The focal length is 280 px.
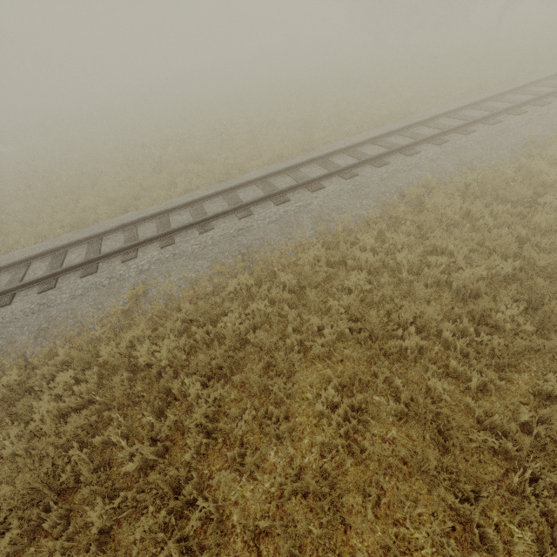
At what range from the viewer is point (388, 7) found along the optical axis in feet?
88.0

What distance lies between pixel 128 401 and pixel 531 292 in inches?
296

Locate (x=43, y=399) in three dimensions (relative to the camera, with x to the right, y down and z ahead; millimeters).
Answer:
(-4514, 2311, 5340)

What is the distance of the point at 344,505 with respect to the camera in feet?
11.9

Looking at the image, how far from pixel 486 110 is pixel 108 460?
16152mm

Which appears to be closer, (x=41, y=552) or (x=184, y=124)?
(x=41, y=552)

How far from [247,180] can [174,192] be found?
3.63m

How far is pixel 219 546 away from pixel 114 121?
34.4 meters

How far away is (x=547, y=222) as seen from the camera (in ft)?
20.1

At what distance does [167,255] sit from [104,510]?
543 cm

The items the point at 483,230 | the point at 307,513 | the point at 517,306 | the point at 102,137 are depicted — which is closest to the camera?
the point at 307,513

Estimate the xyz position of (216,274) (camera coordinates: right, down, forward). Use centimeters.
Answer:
(-158, -10, 705)

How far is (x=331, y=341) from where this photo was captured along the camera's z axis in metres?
5.22

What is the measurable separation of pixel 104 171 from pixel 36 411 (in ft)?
49.3

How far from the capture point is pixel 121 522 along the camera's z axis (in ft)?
12.8

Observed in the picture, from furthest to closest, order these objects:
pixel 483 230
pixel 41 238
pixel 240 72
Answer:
pixel 240 72, pixel 41 238, pixel 483 230

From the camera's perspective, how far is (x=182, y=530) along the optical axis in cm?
346

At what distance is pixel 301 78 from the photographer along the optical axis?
26.3m

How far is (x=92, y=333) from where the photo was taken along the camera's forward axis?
6.44 meters

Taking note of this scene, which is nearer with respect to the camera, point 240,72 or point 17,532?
point 17,532

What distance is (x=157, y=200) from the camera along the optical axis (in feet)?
36.2

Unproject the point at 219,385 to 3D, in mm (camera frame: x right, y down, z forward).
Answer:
(-1033, 1890, 4898)

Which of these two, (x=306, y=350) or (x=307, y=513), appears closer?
(x=307, y=513)
